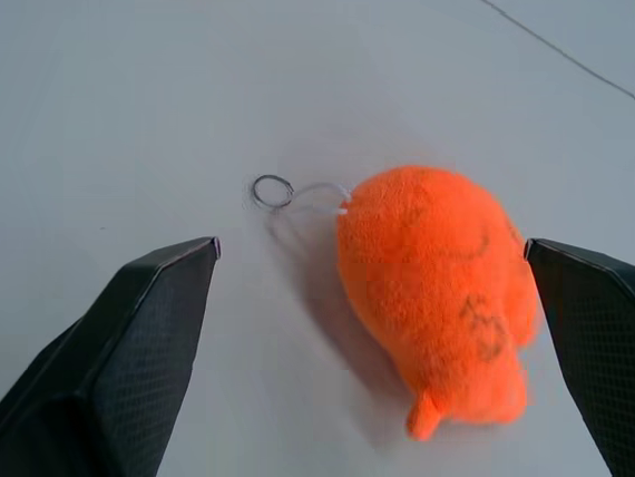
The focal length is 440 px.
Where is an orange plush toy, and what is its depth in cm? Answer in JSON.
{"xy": [436, 276], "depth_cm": 13.8}
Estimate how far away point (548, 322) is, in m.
0.096
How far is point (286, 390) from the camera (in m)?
0.150
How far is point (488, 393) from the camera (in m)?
0.139
